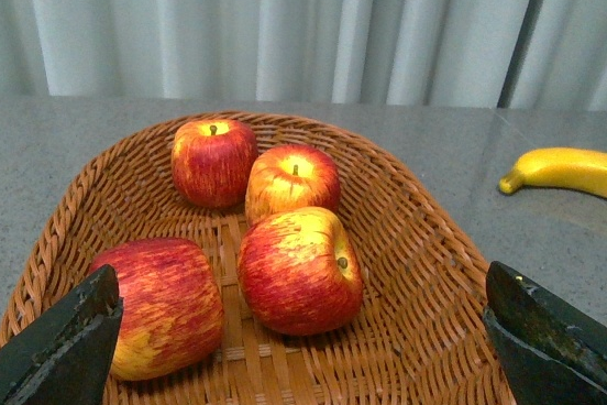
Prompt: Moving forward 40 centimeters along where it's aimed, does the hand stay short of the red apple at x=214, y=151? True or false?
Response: False

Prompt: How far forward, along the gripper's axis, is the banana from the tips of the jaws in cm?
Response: 28.4 centimeters

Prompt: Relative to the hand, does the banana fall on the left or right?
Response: Right

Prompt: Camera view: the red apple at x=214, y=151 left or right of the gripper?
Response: Left

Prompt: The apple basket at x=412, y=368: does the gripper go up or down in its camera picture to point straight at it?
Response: Down

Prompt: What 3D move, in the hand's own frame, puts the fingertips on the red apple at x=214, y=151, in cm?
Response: 3.7 centimeters to the left, 7.3 centimeters down, 20.6 centimeters forward

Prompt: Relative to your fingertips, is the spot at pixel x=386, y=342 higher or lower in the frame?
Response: Lower

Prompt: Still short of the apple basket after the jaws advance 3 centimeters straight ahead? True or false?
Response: True

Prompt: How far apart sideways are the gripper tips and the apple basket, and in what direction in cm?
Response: 7.5 centimeters to the right

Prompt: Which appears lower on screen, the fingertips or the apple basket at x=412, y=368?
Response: The apple basket at x=412, y=368

